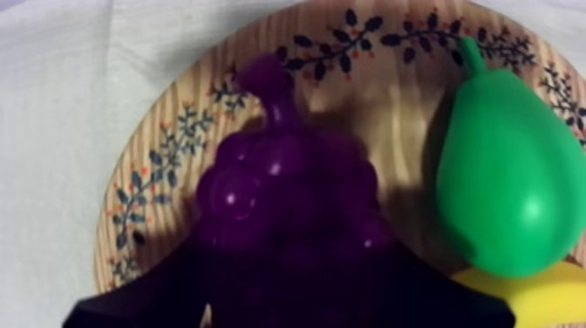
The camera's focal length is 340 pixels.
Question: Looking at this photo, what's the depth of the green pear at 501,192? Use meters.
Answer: Roughly 0.089 m.

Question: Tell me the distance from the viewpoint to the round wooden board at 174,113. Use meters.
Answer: Roughly 0.132 m.

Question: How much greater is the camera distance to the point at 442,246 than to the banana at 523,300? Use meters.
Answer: Roughly 0.030 m.

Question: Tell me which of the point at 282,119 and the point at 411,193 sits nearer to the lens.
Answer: The point at 282,119.

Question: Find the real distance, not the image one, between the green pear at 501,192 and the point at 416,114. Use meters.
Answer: Roughly 0.054 m.

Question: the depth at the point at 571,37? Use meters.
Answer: Roughly 0.127 m.

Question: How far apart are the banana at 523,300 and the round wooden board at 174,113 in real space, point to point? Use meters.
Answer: Roughly 0.162 m.

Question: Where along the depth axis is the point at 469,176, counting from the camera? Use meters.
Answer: Roughly 0.096 m.

